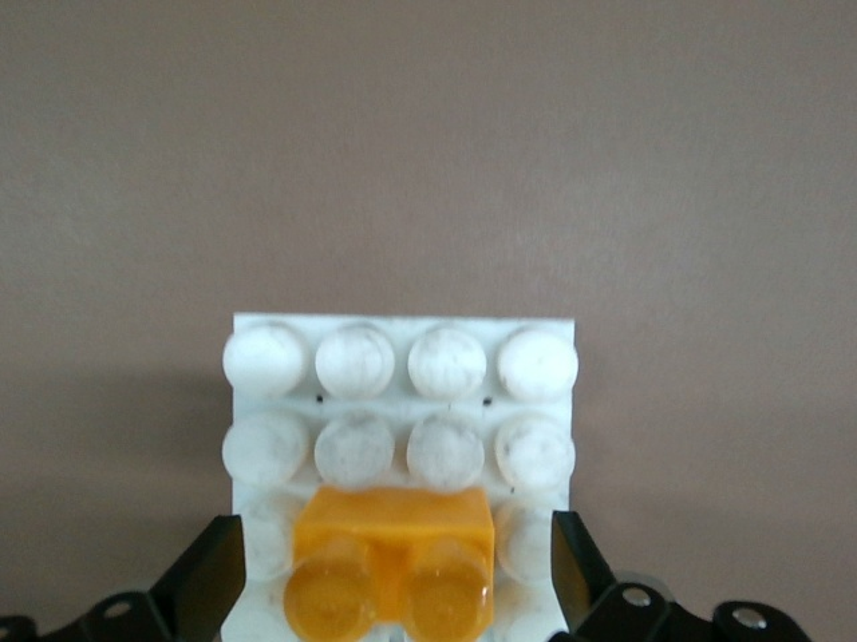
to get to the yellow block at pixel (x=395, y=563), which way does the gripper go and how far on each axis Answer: Left by 1 millimeter / down by 7 millimeters / back by 12 millimeters
